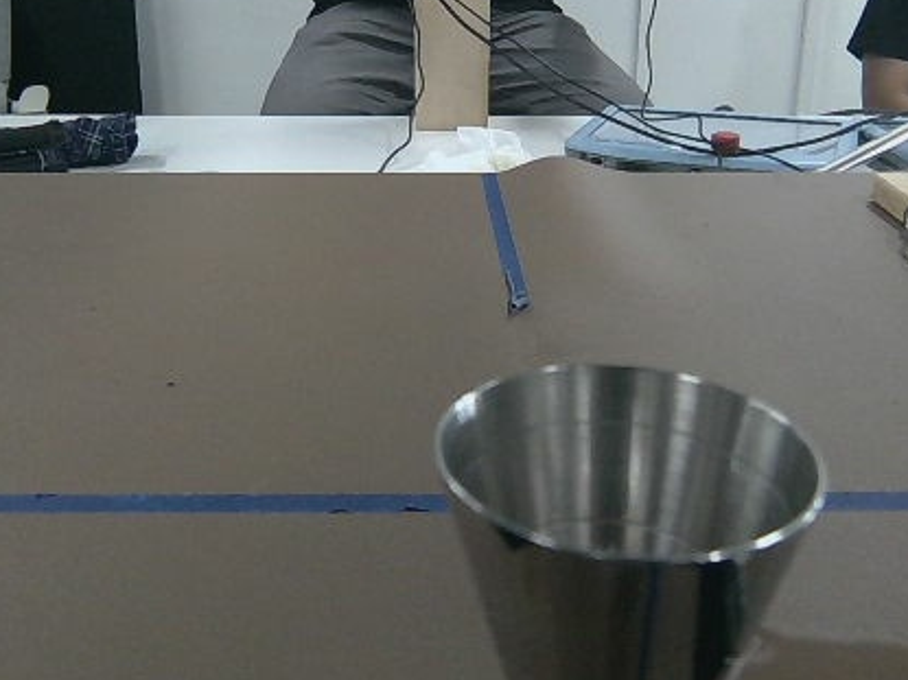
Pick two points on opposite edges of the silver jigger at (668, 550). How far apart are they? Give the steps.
True size: about 3.8 cm
Opposite edges: (467, 550), (793, 550)
Apparent size = 793 - 467 = 326 px
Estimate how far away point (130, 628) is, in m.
0.27
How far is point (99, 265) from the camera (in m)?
0.53
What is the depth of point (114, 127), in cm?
112.7
